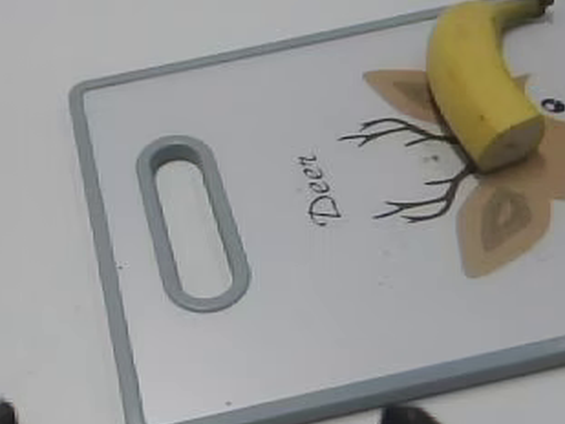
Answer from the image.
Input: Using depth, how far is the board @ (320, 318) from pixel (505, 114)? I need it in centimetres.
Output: 12.8 cm
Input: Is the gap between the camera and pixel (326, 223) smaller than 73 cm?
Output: yes
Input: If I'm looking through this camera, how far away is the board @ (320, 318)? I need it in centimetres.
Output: 39.2 cm
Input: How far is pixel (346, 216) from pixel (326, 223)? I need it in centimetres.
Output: 1.1 cm
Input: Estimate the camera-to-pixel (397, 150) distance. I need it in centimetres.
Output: 45.5 cm
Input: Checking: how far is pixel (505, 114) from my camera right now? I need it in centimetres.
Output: 42.6 cm
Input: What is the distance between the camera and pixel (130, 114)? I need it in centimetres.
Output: 46.9 cm
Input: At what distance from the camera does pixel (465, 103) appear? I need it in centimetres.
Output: 44.0 cm
